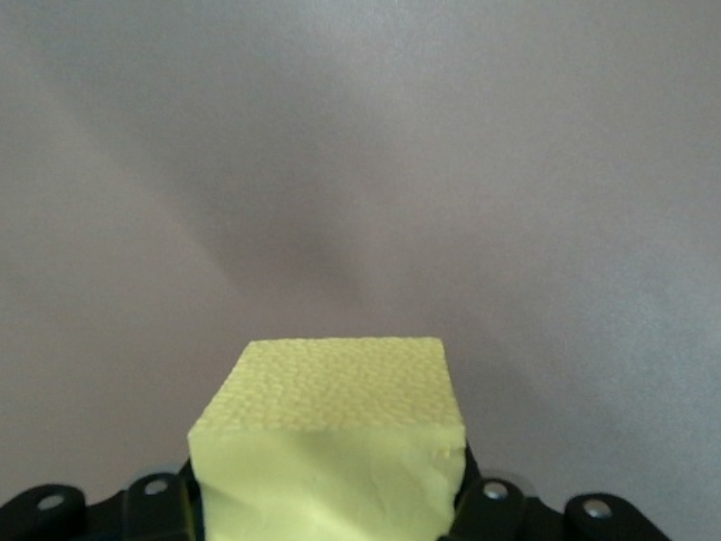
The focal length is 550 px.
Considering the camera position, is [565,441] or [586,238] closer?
[586,238]

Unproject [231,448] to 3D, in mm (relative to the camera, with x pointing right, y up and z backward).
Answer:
(-27, -38, -118)

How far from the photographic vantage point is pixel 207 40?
0.266m

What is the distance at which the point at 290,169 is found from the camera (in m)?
0.275

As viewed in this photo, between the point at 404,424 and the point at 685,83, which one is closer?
the point at 404,424

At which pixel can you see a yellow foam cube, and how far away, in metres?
[328,462], 0.116 metres

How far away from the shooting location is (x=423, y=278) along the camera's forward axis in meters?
0.277

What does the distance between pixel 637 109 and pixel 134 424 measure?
0.321m

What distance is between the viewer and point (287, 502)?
118 millimetres

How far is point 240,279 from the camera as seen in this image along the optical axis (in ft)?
0.969

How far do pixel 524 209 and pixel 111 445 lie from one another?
0.913 feet

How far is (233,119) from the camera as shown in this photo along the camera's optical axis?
27.4 cm

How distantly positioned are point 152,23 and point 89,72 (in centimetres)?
4.4

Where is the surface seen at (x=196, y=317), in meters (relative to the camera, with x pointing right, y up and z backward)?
(-0.091, -0.026, -0.306)

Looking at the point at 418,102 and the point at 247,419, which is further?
the point at 418,102

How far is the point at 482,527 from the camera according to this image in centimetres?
10.2

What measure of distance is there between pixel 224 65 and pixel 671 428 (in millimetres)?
289

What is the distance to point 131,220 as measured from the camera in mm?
298
